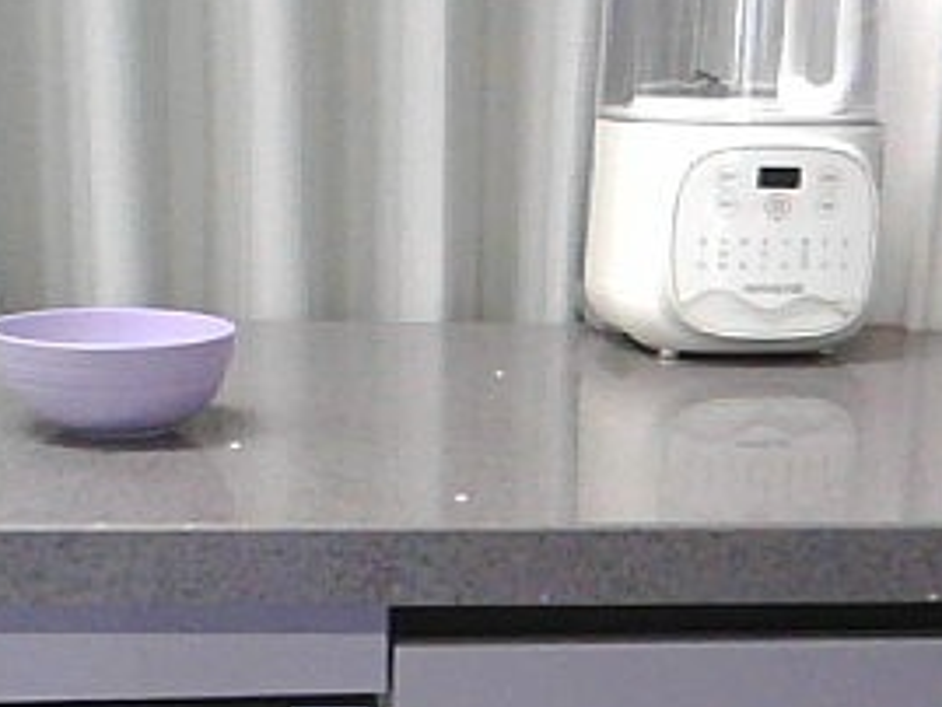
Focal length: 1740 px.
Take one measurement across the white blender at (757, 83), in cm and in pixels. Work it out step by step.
Real span ≈ 21.2 cm
Edge pixels: (602, 75), (874, 89)
Span in the image = √((874 − 602)² + (89 − 75)²) = 272 px
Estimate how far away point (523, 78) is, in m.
1.42
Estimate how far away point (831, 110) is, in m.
1.24
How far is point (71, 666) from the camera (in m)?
0.82
